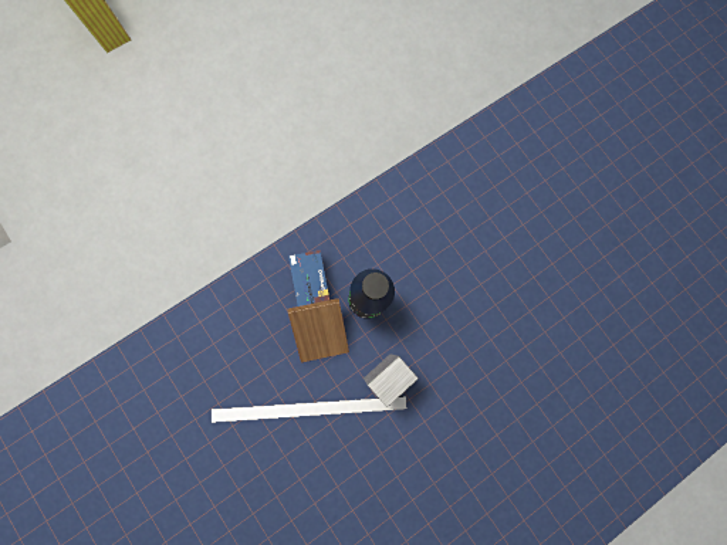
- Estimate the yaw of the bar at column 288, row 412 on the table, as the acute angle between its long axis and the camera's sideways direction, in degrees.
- 3 deg.
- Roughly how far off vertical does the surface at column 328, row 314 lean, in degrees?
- 54 deg.
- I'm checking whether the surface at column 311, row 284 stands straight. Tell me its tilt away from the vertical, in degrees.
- 90 deg.
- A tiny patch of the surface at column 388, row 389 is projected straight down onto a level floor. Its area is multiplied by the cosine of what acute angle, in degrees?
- 0 deg.
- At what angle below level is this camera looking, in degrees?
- 80 deg.
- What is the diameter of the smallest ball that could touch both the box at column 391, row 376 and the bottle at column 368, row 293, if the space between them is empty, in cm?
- 6cm.
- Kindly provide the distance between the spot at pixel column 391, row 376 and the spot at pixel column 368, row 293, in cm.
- 12cm.
